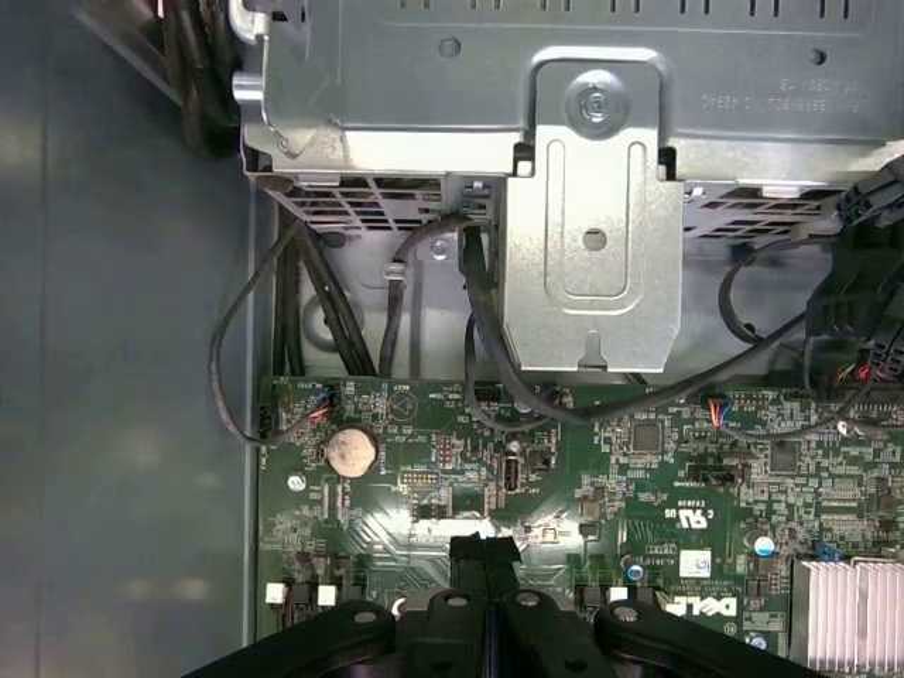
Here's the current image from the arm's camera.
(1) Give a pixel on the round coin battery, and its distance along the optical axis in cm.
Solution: (349, 449), 23.0 centimeters
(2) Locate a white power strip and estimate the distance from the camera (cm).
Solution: I don't see any white power strip in this image.
